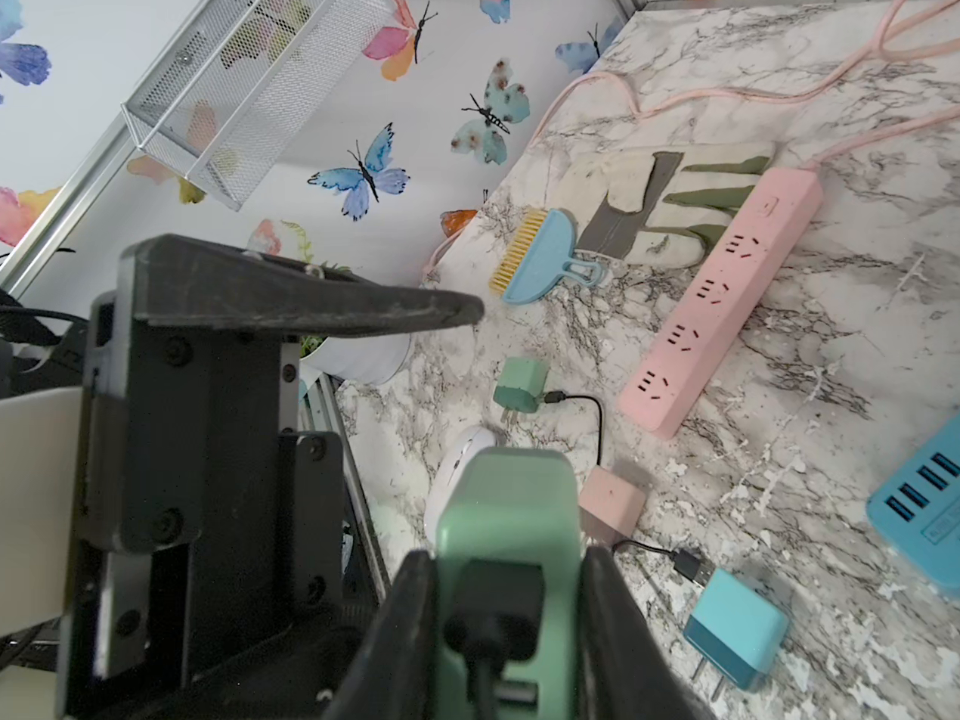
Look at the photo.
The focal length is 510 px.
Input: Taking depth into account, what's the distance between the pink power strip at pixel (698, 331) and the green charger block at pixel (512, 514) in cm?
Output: around 34.6 centimeters
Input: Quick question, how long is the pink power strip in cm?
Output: around 22.7 centimeters
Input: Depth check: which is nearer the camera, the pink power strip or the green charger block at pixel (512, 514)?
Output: the green charger block
